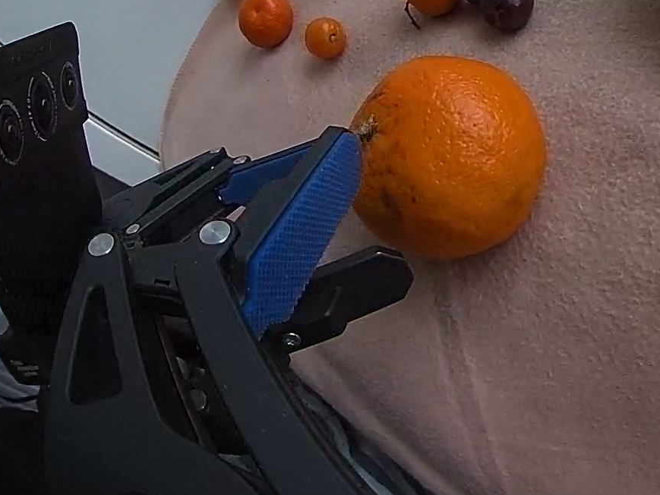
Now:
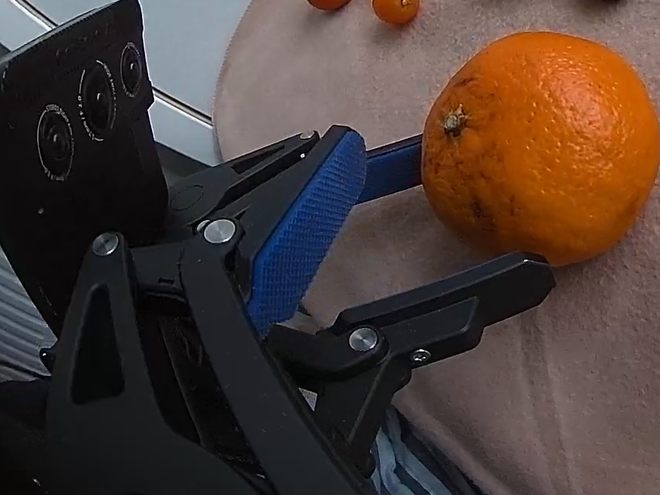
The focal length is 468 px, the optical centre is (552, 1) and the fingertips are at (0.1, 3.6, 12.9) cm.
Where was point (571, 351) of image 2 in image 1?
[483, 338]
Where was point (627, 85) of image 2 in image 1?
[510, 96]
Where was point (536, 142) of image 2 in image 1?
[431, 140]
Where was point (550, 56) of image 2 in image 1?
[443, 72]
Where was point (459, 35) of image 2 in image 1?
[380, 66]
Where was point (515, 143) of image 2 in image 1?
[413, 141]
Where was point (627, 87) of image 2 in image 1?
[509, 98]
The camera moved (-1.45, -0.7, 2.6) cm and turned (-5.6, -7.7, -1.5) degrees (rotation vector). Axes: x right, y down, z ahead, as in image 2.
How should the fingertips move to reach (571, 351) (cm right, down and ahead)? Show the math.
In image 1: (483, 338)
Lens distortion: large, but it has little effect on this depth
With the camera's turn undone = (483, 338) rotated by (5.6, 7.7, 1.5) degrees = (541, 269)
Parallax in y = 269 - 351 = -82 px
Pixels from centre = 269 - 1 = 268 px
Depth = (focal length * move down - pixels from centre * move ahead) / parallax = (468 * (-0.7) - 268 * 2.6) / (-82) = (-327.6 - 696.8) / (-82) = -1024.4 / (-82) = 12.5 cm
Right of the camera: about 0.6 cm
Down from the camera: about 11.8 cm
Offset = (right, down, depth) - fingertips = (0.6, 11.8, 12.5) - (0.1, 3.6, 12.9) = (0.5, 8.2, -0.4) cm
Is that point where the fingertips would close? no
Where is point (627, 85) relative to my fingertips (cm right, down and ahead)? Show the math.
In image 1: (510, 96)
Lens distortion: small
With the camera's turn undone = (510, 96) rotated by (5.6, 7.7, 1.5) degrees = (571, 49)
Parallax in x = 571 - 627 = -56 px
Pixels from centre = 571 - 552 = 19 px
Depth = (focal length * move right - pixels from centre * move ahead) / parallax = (468 * (-1.45) - 19 * 2.6) / (-56) = (-678.6 - 49.4) / (-56) = -728 / (-56) = 13.0 cm
Right of the camera = (x - centre x) * depth / focal length = (627 - 552) * 13.0 / 468 = 2.1 cm
Down from the camera = (y - centre y) * depth / focal length = (85 - 1) * 13.0 / 468 = 2.3 cm
Offset = (right, down, depth) - fingertips = (2.1, 2.3, 13.0) - (0.1, 3.6, 12.9) = (2.0, -1.3, 0.1) cm
Is that point where the fingertips would close? maybe
